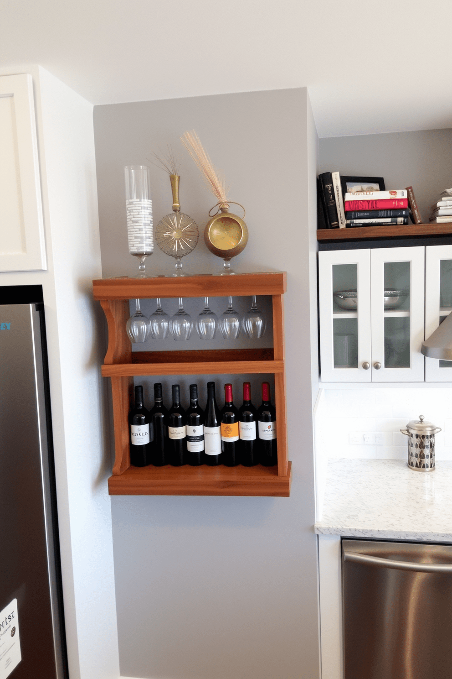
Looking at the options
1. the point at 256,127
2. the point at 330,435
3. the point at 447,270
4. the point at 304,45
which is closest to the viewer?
the point at 304,45

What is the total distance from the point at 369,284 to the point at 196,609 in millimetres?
1480

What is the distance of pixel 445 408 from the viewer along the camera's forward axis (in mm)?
2553

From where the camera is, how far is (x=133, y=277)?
5.69 feet

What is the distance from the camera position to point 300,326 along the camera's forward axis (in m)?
1.83

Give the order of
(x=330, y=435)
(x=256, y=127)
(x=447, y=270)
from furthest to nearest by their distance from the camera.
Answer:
(x=330, y=435)
(x=447, y=270)
(x=256, y=127)

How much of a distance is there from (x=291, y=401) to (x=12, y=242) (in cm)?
106

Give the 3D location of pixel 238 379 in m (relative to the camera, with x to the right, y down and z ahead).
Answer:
(0.04, 0.15, 1.91)

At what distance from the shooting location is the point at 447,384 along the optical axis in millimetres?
2232

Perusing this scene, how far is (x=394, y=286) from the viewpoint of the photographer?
2217 millimetres

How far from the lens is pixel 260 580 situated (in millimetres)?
1905

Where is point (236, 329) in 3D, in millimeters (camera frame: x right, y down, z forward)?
(35, -35, 1739)

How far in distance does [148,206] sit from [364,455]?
1714 mm

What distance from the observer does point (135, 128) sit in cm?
184

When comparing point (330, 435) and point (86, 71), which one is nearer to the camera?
point (86, 71)

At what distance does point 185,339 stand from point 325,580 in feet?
3.43

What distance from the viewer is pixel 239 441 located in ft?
6.00

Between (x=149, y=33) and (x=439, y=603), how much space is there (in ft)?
6.69

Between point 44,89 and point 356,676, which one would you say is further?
point 356,676

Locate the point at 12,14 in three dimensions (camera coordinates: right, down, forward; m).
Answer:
(-0.51, -0.78, 1.23)

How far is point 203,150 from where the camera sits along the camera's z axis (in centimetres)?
180

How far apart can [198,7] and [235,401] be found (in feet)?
4.11

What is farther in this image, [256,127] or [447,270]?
[447,270]
